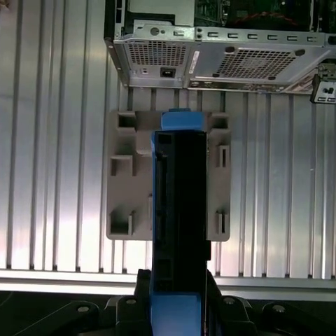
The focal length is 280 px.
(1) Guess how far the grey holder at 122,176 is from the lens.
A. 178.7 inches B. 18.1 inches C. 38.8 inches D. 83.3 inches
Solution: B
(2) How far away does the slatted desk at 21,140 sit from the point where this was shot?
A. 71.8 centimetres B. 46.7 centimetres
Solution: B
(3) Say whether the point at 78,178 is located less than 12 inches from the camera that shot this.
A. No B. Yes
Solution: A
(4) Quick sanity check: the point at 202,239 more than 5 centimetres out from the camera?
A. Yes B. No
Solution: A
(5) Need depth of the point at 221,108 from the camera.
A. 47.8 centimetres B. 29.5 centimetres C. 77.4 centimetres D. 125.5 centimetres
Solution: A
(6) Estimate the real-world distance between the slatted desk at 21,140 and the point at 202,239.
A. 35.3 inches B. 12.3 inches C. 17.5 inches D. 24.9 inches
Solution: C
